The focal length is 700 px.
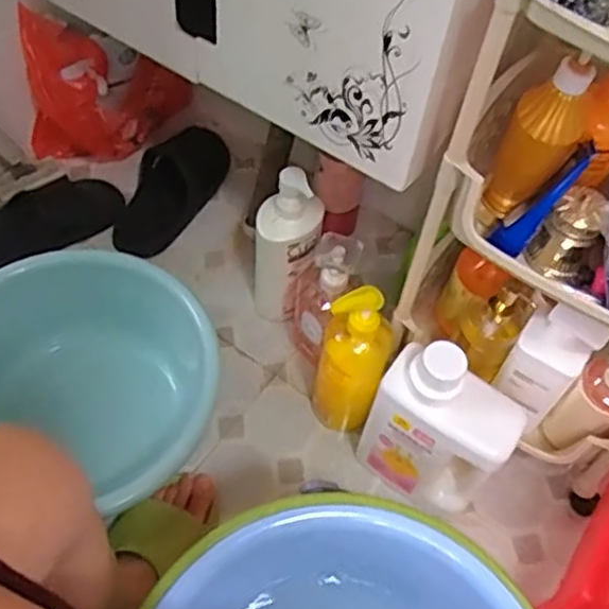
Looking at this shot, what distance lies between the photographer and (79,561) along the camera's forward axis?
1.496 ft

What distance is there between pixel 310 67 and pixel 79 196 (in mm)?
599

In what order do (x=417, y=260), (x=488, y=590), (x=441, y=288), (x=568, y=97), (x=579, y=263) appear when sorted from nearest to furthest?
1. (x=488, y=590)
2. (x=568, y=97)
3. (x=579, y=263)
4. (x=417, y=260)
5. (x=441, y=288)

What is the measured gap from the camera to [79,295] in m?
0.898

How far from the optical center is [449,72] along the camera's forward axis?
1.965 feet

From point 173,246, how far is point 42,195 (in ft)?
0.732

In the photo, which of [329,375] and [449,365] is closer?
[449,365]

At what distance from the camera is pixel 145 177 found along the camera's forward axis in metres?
1.130

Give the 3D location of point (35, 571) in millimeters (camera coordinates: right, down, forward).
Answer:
(-146, 145, 387)

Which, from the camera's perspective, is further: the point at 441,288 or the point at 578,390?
the point at 441,288

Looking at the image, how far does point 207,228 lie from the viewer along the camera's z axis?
110.9 centimetres

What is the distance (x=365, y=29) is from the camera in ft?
1.921

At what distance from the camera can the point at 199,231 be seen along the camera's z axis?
110.6cm

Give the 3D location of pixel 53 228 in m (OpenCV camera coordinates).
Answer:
(-0.388, -0.118, 1.080)

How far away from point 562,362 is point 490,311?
100 mm

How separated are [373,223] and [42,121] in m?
0.553

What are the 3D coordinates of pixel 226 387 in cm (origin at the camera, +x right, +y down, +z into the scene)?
(-10.5, 11.1, 94.5)

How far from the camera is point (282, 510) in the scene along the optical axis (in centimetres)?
57.2

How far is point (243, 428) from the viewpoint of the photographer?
0.914 metres

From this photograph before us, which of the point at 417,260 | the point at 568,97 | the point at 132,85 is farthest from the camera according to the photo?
the point at 132,85

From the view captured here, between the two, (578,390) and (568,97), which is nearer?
(568,97)

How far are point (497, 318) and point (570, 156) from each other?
0.787 ft

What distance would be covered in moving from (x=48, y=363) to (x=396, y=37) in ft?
1.986
